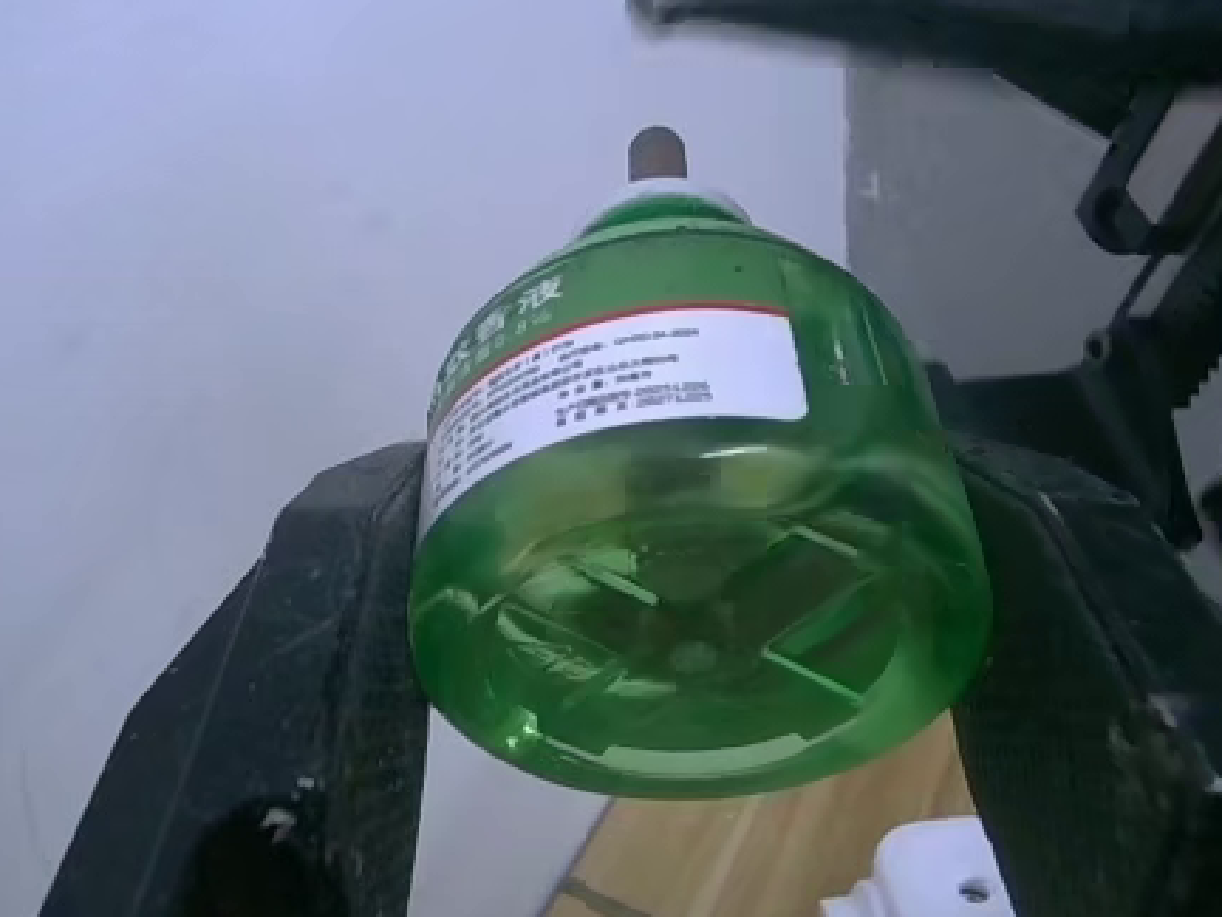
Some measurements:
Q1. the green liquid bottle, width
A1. The green liquid bottle is approximately 0.046 m in width.

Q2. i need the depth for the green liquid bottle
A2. From the viewpoint of this photo, the green liquid bottle is 0.070 m away.

